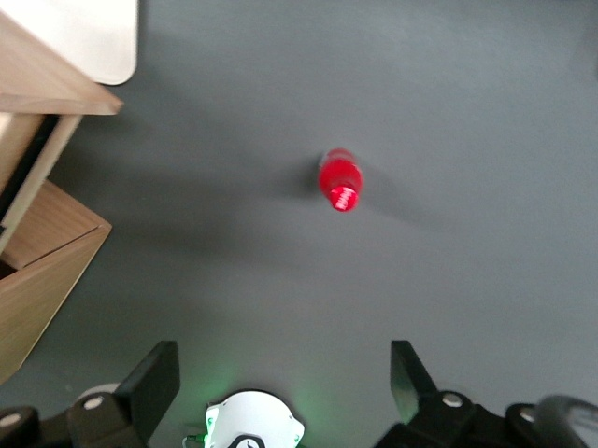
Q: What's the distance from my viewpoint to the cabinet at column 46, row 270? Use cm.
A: 44.2 cm
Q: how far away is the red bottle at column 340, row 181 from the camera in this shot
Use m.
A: 0.370 m
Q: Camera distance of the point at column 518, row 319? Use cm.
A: 60.7 cm
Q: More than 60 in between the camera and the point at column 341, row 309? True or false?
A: False
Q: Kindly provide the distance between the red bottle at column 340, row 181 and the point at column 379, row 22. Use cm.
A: 24.8 cm
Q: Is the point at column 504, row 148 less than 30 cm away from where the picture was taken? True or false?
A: False
